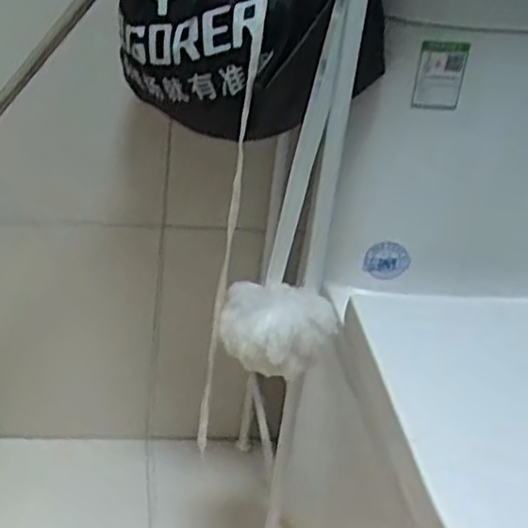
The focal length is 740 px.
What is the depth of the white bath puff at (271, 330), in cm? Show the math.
Edge pixels: (217, 329), (338, 328)
Physical span ≈ 12.4 cm
Apparent span = √((338 − 217)² + (329 − 328)²) = 121 px
Distance from the camera = focal length × physical span ÷ apparent span = 740 × 12.4 ÷ 121 = 75.8 cm
